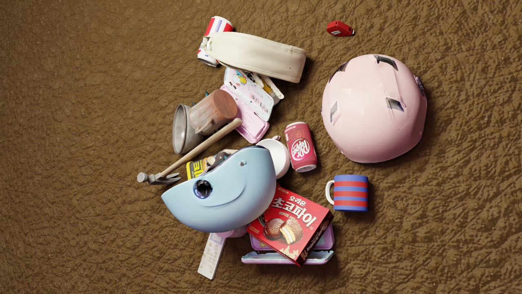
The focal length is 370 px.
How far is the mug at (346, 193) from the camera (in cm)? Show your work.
Opposite edges: (325, 192), (368, 192)
Real size ~ 9.8 cm
Apparent size = 368 - 325 = 43 px
Distance = focal length * real size / apparent size = 370 * 9.8 / 43 = 84.3 cm
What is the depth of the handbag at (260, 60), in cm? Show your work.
Opposite edges: (202, 41), (304, 65)
Real size ~ 26.6 cm
Apparent size = sqrt((304 - 202)**2 + (65 - 41)**2) = 105 px
Distance = focal length * real size / apparent size = 370 * 26.6 / 105 = 93.7 cm
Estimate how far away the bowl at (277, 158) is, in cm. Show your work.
Opposite edges: (262, 139), (283, 175)
Real size ~ 10.7 cm
Apparent size = sqrt((283 - 262)**2 + (175 - 139)**2) = 42 px
Distance = focal length * real size / apparent size = 370 * 10.7 / 42 = 94.3 cm
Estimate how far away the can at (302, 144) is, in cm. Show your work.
Opposite edges: (294, 122), (306, 171)
Real size ~ 12.5 cm
Apparent size = sqrt((306 - 294)**2 + (171 - 122)**2) = 50 px
Distance = focal length * real size / apparent size = 370 * 12.5 / 50 = 92.5 cm
